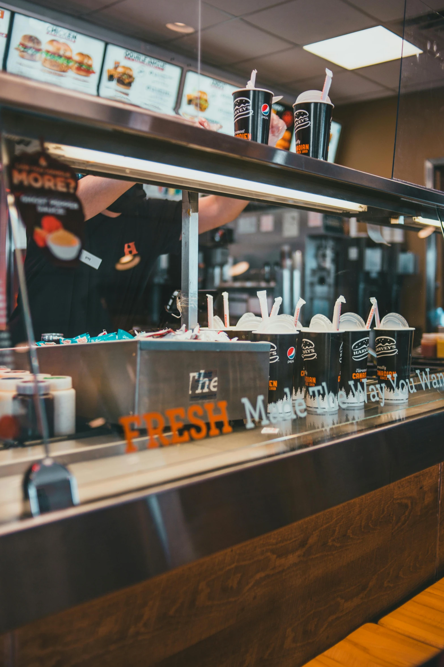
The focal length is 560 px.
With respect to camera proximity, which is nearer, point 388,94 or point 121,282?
point 121,282

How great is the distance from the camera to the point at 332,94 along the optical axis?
506 centimetres

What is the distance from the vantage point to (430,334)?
2.15 metres

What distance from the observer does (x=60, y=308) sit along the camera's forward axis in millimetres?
2148

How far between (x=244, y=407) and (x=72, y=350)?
0.34 m

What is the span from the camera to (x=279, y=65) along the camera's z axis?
4336 millimetres

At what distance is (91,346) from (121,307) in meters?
1.66

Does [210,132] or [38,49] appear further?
[38,49]

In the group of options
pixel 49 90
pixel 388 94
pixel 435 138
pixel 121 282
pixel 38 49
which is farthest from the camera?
pixel 388 94

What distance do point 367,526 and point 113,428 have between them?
0.81 meters

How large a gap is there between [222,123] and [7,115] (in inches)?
140

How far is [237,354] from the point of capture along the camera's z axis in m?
1.04

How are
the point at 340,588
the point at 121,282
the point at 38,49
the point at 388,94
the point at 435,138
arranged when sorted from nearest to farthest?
the point at 340,588 < the point at 435,138 < the point at 121,282 < the point at 38,49 < the point at 388,94

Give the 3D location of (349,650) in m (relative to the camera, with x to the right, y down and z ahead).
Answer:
(0.28, 0.71, 1.25)

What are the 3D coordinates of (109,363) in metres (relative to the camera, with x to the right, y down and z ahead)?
(-0.19, 0.05, 0.97)

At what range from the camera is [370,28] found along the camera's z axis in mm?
3715

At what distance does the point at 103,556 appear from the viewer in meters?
0.70

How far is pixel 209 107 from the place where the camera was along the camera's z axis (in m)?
4.01

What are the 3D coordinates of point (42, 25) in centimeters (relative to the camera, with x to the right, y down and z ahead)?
(-99, -170, 310)

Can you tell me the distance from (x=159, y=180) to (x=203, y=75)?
329cm

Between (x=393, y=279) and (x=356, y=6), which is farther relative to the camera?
(x=356, y=6)

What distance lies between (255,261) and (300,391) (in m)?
4.33

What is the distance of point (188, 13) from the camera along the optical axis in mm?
3422
